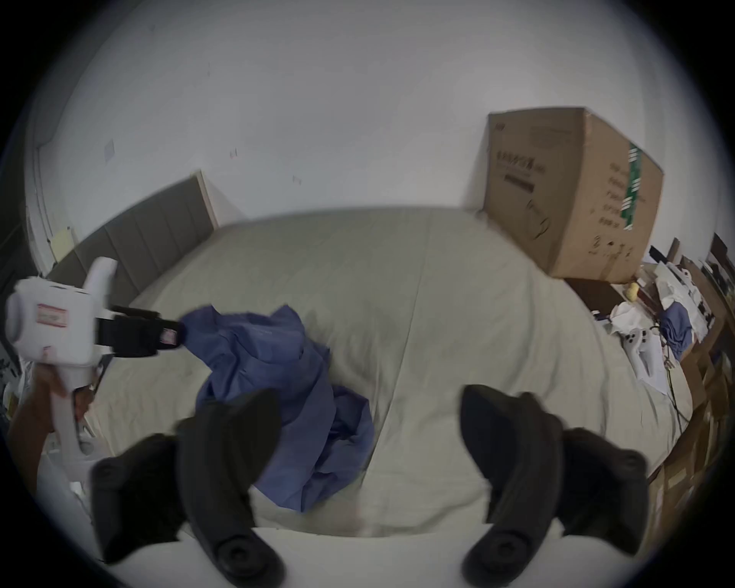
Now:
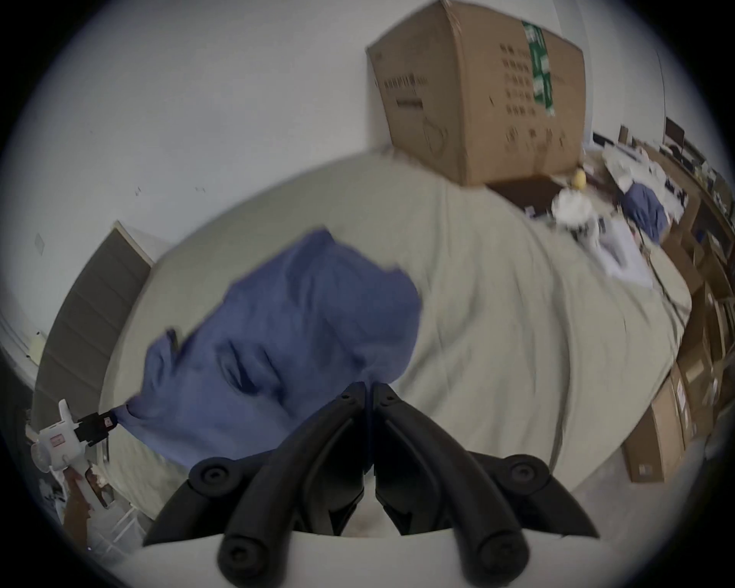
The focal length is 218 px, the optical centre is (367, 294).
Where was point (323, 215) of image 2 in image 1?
[430, 258]
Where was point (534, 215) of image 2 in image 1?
[597, 316]
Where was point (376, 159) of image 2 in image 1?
[471, 220]
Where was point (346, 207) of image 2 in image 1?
[451, 259]
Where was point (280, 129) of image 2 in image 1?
[392, 158]
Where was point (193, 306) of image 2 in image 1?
[275, 292]
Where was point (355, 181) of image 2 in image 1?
[456, 236]
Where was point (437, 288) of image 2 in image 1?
[531, 358]
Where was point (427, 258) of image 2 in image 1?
[524, 331]
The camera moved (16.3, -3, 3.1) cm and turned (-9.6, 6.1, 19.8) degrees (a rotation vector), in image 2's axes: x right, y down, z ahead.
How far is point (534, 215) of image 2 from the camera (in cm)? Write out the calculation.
Same point in image 1: (597, 316)
Lens distortion: too large to triangulate
Estimated depth ~ 35.5 cm
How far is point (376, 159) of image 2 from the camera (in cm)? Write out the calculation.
Same point in image 1: (471, 220)
Lens distortion: too large to triangulate
Estimated depth ~ 73.4 cm
